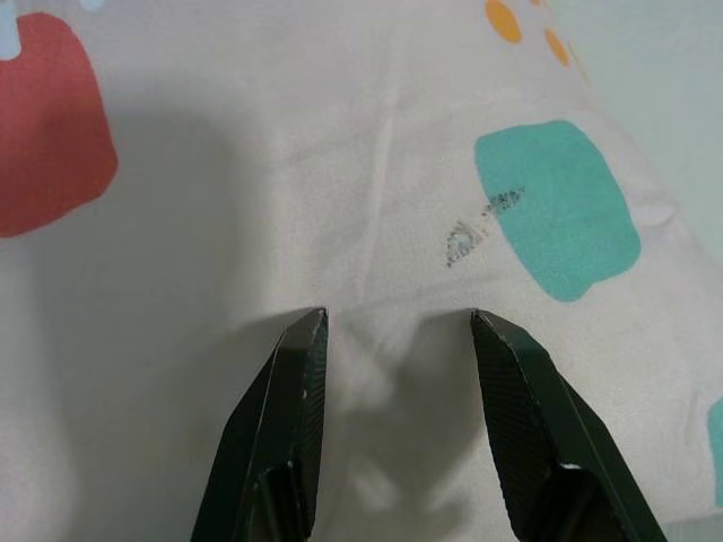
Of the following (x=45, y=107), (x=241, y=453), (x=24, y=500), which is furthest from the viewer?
(x=45, y=107)

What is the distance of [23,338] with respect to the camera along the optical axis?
10.7 cm

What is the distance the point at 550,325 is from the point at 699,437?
0.060 m

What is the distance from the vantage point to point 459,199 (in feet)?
0.404

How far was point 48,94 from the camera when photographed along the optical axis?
120mm

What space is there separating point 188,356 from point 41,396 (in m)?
0.033

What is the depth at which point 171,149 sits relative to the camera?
0.118 m

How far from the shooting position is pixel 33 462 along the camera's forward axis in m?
0.100

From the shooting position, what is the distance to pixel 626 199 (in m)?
0.140

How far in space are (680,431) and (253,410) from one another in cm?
12.4

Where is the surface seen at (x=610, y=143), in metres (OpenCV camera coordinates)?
(0.080, -0.039, 0.145)

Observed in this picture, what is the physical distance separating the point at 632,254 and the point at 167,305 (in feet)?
0.434

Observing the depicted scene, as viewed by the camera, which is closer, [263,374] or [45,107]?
[263,374]

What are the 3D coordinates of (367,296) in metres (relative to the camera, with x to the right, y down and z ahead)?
(0.002, 0.008, 0.116)

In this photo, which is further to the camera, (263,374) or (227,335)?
(227,335)

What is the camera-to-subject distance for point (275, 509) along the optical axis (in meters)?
0.070

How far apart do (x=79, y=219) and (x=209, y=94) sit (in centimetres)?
4.6

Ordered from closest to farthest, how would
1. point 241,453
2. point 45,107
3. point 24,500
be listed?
point 241,453 → point 24,500 → point 45,107

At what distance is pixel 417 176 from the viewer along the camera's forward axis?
4.81 inches

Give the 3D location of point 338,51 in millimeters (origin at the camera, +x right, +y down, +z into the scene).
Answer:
(-6, -60, 127)

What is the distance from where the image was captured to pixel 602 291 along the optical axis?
0.129m

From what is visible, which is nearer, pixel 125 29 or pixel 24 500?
pixel 24 500
